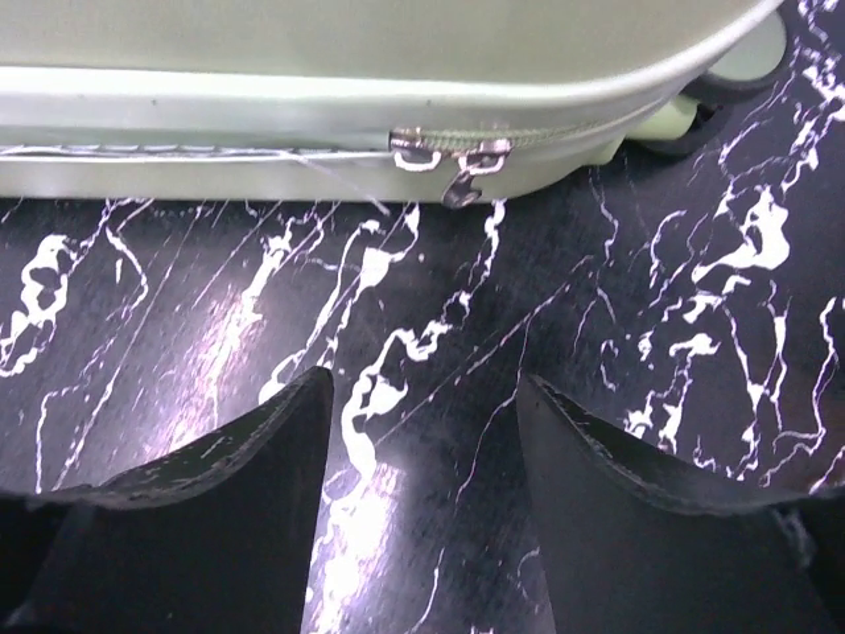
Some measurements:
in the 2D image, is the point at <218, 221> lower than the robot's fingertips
No.
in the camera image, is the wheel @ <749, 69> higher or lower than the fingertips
Higher.
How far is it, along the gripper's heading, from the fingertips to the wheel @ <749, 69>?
Approx. 12.1 centimeters.
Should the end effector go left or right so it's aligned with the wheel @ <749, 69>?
Right.
